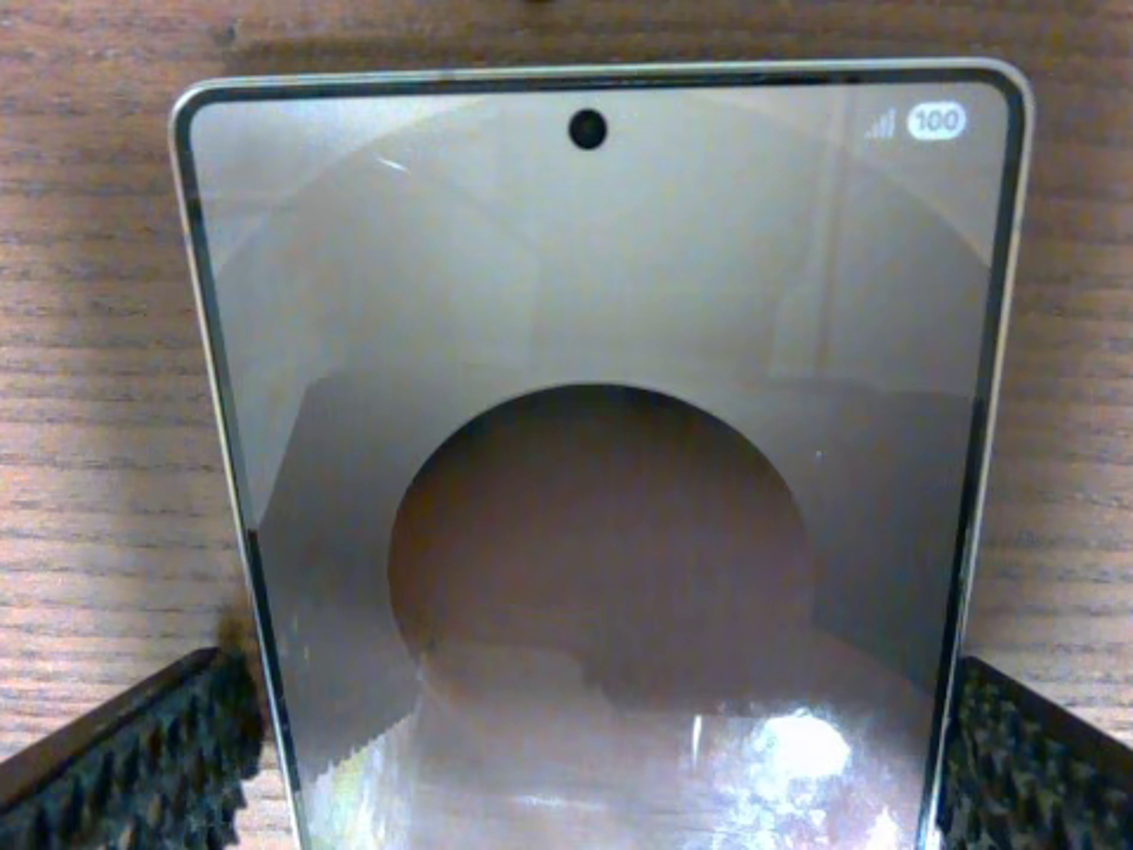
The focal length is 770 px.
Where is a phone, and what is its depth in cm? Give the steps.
Location: (603, 296)
Edges: (226, 460), (988, 452)
Apparent size = sqrt((988 - 226)^2 + (460 - 452)^2) = 762 px
Real size: about 7.8 cm
Distance from the camera = focal length * real size / apparent size = 770 * 7.8 / 762 = 7.9 cm
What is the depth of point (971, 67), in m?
0.07
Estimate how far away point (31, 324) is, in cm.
8.3
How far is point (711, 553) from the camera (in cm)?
8.3
